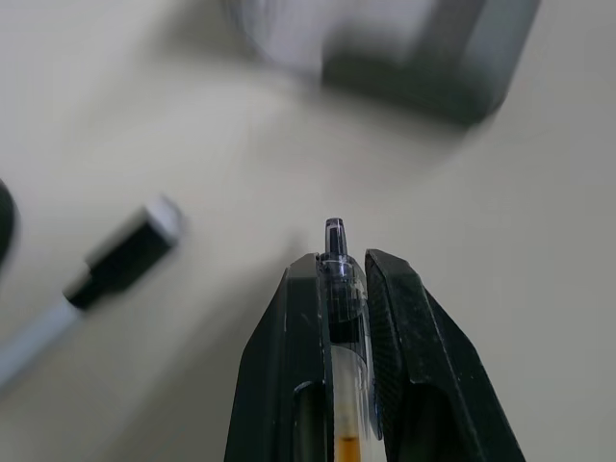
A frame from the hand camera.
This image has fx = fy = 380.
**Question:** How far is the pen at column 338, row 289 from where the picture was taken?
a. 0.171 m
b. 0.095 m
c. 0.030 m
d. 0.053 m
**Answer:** b.

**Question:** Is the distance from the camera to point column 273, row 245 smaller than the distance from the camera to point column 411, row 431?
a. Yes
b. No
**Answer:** b.

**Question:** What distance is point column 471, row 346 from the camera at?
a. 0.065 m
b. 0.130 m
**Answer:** a.

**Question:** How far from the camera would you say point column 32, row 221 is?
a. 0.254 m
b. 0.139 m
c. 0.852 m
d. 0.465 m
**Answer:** b.

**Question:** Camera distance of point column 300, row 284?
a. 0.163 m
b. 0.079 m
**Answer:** b.

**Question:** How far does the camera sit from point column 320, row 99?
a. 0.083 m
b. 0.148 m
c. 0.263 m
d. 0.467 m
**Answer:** b.

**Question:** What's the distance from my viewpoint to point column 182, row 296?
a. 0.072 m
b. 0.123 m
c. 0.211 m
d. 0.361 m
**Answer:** b.

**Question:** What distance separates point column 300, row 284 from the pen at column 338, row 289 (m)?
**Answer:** 0.019 m

